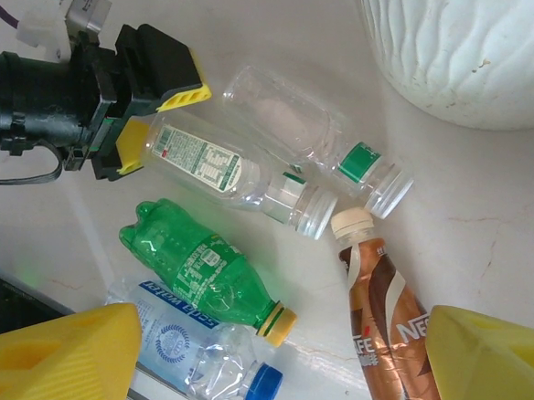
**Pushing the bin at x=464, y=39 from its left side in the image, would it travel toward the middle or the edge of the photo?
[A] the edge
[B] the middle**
A

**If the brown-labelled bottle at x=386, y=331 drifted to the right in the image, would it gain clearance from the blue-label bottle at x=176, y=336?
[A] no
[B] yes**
B

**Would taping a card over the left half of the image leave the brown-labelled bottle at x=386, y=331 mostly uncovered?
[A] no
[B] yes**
B

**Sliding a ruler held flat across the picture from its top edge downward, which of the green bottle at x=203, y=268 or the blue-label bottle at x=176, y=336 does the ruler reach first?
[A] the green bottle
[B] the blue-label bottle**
A

